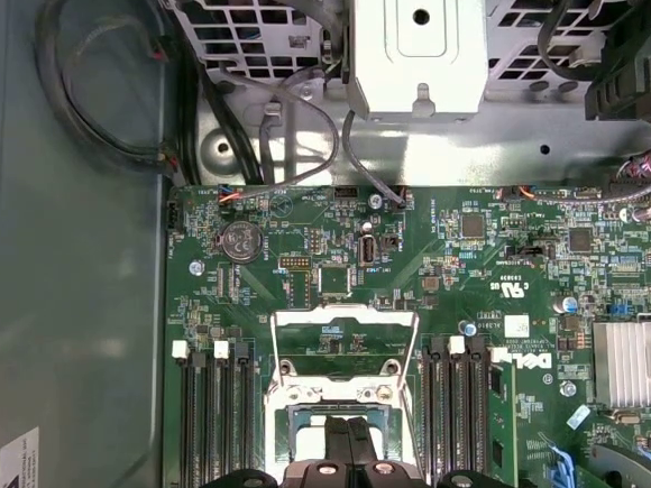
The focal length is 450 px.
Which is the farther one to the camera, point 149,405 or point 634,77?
point 149,405

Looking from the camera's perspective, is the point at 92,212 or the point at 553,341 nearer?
the point at 92,212

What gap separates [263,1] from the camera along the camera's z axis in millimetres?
182

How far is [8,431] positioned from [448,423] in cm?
18.9

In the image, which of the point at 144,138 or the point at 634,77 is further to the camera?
the point at 144,138

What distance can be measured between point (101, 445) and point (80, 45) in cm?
14.3

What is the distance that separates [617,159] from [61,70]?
0.911 feet

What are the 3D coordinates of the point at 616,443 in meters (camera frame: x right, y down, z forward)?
(0.152, 0.105, 0.229)

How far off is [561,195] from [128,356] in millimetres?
233

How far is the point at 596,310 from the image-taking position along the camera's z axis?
9.25 inches

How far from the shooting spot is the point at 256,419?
0.226 meters

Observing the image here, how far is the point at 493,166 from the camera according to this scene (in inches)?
10.05

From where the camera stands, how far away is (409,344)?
0.226 metres

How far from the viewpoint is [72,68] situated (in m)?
0.135

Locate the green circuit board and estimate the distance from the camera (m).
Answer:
(468, 268), 0.236 m

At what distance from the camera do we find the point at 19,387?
12.1 centimetres

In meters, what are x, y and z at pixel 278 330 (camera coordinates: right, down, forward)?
(-0.024, 0.045, 0.232)

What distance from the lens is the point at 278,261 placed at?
0.235 m
